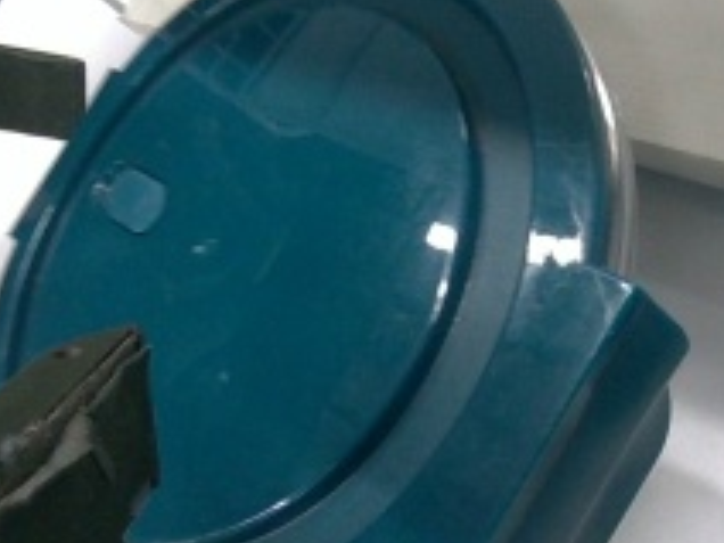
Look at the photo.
- viewer distance to the spot at pixel (319, 524): 10.5 cm
- distance from the spot at pixel (548, 445) to the spot at pixel (1, 445): 6.0 cm
- camera range to the spot at pixel (373, 291): 11.5 cm
- the spot at pixel (305, 479) ↔ the spot at pixel (302, 531) distance: 0.7 cm
- the spot at pixel (1, 445) depth (from camera): 6.7 cm
- depth diff the spot at pixel (708, 29) - the spot at pixel (305, 479): 5.1 cm
- Euclidean distance the spot at pixel (373, 291) to the spot at pixel (319, 524): 3.5 cm
- sensor-to-spot at pixel (302, 531) distance: 10.6 cm
